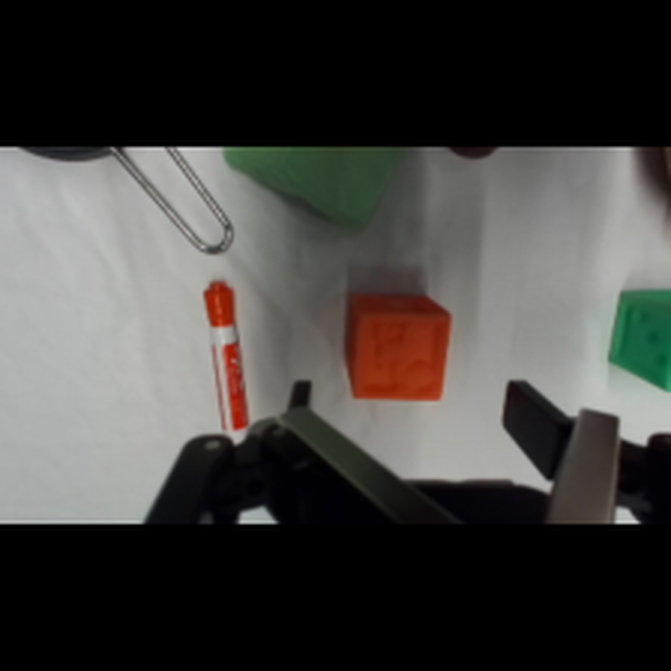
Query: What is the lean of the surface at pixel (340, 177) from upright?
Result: 61°
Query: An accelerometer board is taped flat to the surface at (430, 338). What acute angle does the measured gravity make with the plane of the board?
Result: 85°
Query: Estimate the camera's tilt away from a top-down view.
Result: 16°
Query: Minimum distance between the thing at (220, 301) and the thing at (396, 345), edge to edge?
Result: 7.5 cm
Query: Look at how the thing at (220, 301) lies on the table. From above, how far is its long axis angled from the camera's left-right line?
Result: 89°
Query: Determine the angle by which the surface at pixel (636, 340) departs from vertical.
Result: 4°
